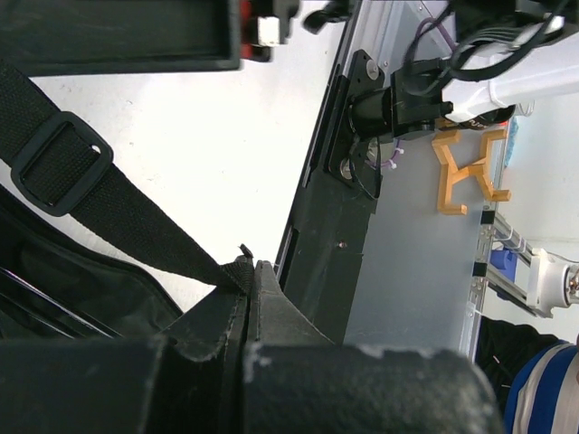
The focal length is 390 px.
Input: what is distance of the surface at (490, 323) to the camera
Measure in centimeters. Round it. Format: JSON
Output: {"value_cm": 111}
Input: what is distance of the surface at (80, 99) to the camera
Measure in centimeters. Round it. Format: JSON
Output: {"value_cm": 33}
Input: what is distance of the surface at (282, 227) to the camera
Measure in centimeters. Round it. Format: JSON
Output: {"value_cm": 48}
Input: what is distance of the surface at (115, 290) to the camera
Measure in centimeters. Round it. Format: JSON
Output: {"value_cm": 34}
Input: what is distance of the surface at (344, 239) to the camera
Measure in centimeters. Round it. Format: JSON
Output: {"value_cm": 56}
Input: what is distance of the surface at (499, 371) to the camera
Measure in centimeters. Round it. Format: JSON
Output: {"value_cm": 100}
